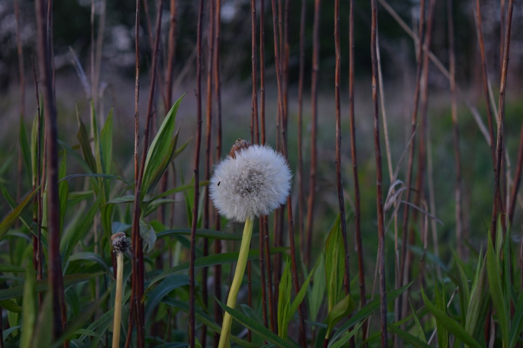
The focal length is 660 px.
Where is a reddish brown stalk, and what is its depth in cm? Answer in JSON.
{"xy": [39, 181], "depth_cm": 35.9}
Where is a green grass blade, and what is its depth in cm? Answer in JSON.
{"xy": [497, 290], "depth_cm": 34.5}
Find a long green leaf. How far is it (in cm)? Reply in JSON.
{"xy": [211, 261], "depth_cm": 40.2}
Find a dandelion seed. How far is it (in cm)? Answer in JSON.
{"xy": [250, 181], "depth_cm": 34.7}
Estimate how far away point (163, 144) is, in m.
0.386
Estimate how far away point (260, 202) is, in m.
0.346
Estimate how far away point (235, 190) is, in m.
0.348
